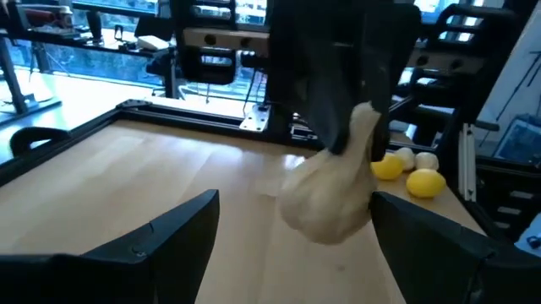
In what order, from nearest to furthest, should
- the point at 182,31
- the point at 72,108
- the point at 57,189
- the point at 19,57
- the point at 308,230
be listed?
the point at 308,230, the point at 182,31, the point at 57,189, the point at 72,108, the point at 19,57

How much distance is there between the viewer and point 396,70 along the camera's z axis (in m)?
0.141

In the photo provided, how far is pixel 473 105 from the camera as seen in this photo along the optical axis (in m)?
0.512

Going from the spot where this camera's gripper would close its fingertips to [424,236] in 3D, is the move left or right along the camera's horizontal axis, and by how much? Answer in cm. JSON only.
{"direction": "right", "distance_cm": 3.1}

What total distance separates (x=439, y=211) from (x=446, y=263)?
45.8 cm

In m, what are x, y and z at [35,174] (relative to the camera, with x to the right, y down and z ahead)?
(-0.360, 0.030, 0.410)

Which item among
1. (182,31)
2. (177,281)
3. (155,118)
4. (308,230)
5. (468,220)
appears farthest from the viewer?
(155,118)

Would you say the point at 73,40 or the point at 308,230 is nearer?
the point at 308,230

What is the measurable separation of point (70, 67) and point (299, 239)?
390.8 cm

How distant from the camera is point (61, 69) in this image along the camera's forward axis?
3.215 meters

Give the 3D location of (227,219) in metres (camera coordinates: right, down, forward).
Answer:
(-0.062, 0.089, 0.379)

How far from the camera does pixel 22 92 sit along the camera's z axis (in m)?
2.377

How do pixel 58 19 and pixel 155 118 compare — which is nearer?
pixel 155 118

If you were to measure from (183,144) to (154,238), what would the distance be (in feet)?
1.664

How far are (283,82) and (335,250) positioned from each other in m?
0.268

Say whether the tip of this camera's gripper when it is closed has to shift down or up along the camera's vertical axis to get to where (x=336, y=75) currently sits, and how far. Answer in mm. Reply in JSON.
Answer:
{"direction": "up", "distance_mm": 52}

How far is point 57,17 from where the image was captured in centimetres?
187.5

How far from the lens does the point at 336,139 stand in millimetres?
100

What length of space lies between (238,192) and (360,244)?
0.195 m

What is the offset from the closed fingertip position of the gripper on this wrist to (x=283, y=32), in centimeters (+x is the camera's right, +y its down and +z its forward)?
(-0.5, -8.0, 2.7)

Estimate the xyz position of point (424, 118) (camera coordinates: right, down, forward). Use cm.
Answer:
(42.1, -10.0, 75.5)

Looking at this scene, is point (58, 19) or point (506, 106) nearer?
point (58, 19)

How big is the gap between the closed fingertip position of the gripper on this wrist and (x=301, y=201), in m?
0.004

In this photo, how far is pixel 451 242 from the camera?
0.214ft

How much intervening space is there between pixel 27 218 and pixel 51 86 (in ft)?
11.857

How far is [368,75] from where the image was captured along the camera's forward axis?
4.62 inches

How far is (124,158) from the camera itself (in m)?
0.480
